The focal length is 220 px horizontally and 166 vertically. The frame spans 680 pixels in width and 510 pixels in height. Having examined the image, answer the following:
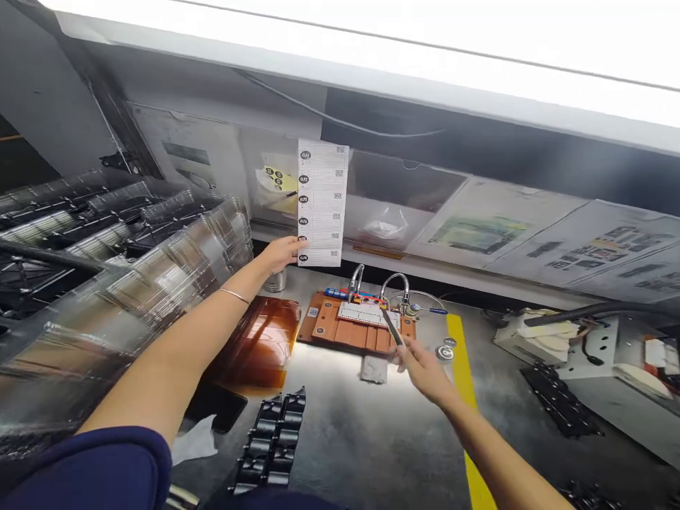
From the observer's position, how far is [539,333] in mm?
672

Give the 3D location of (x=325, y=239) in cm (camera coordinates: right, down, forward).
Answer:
(-3.0, -4.3, 45.8)

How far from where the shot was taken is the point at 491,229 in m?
0.494

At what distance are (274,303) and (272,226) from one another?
320 mm

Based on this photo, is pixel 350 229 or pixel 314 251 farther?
pixel 350 229

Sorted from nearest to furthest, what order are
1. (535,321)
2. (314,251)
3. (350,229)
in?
(314,251) → (350,229) → (535,321)

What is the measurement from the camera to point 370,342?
1.911ft

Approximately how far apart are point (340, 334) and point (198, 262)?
0.407 m

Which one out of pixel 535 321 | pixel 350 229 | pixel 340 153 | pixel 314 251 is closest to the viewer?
pixel 340 153

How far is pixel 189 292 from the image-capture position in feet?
1.224

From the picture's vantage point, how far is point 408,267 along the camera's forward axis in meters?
0.691

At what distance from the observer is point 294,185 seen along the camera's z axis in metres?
0.467

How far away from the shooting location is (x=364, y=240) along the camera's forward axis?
1.975 feet

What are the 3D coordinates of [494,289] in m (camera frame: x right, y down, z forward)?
(0.491, 0.144, 0.732)

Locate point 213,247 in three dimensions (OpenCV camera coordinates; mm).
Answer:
(-233, -18, 400)

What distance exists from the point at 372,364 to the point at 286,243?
1.542 ft

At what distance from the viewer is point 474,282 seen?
2.360ft

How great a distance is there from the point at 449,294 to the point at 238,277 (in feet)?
2.478

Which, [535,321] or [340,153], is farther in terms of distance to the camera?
[535,321]

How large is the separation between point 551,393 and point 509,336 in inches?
7.48

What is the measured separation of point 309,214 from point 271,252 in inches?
4.91

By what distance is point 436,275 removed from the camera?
0.708m

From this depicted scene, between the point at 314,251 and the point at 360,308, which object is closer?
the point at 314,251
